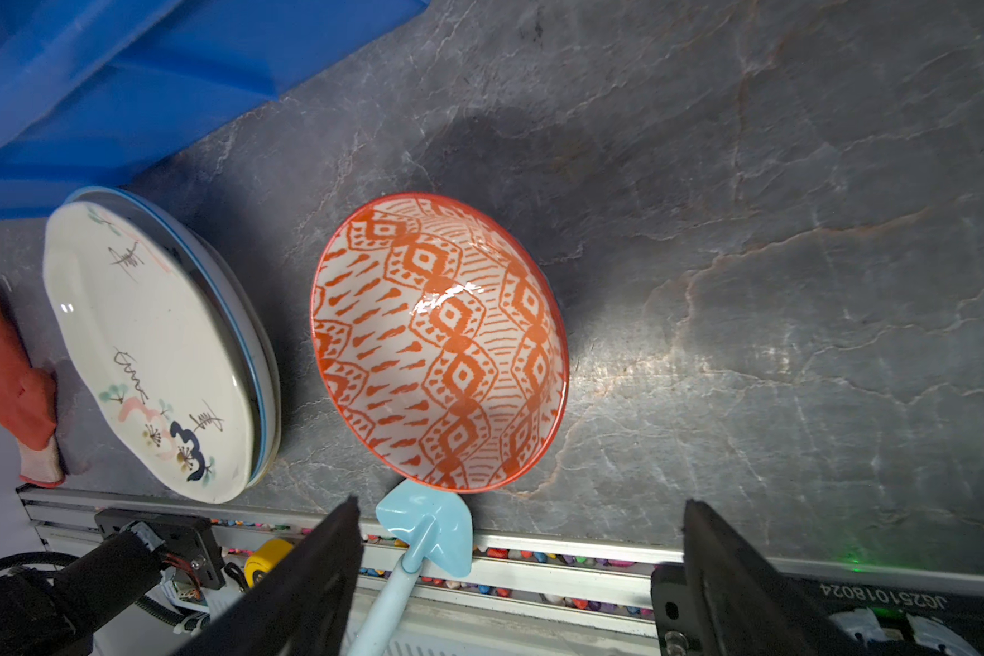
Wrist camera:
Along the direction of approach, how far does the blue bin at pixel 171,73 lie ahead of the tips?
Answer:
The blue bin at pixel 171,73 is 11.4cm ahead.
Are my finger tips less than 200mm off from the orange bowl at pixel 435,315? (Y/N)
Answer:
Y
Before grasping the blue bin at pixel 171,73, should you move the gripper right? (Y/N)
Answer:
N
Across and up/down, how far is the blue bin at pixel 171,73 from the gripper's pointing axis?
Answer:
It's 13.8cm left and 9.9cm up in the gripper's frame.
